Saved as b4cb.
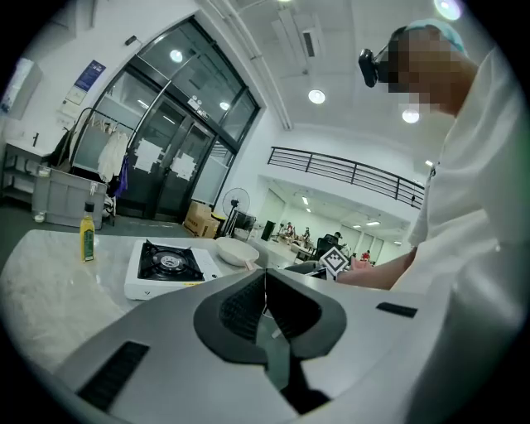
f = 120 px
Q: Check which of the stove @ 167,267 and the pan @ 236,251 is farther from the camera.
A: The pan.
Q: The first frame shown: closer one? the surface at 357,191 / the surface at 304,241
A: The surface at 357,191.
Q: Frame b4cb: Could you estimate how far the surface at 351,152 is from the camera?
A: 3.40 m.
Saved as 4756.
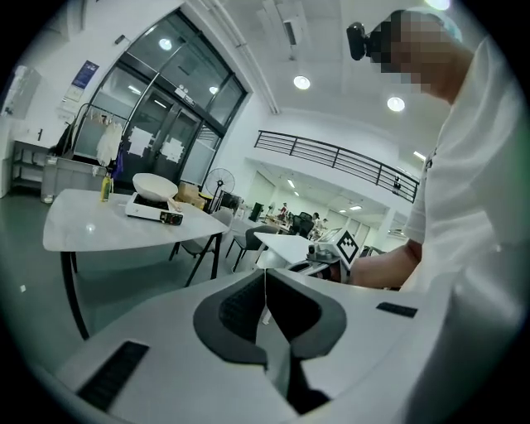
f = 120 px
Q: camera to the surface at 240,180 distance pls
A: 4.95 m.
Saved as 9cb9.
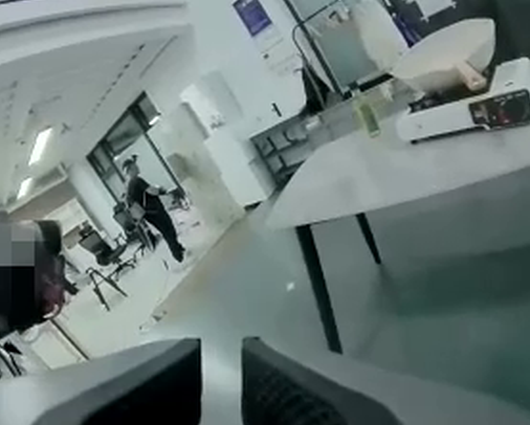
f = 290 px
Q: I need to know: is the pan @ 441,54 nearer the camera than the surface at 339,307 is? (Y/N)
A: Y.
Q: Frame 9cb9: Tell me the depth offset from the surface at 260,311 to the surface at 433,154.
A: -1.10 m.
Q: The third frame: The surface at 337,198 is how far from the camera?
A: 0.72 m.
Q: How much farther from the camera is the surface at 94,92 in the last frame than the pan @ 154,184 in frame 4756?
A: 3.11 m.
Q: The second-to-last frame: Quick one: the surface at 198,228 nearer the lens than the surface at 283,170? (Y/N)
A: Y.
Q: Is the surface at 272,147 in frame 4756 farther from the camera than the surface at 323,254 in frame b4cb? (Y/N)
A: Y.
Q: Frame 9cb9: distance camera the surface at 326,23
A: 2.60 m.
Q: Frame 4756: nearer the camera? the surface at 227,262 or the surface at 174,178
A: The surface at 227,262.
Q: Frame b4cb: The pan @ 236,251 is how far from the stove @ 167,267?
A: 0.59 m.
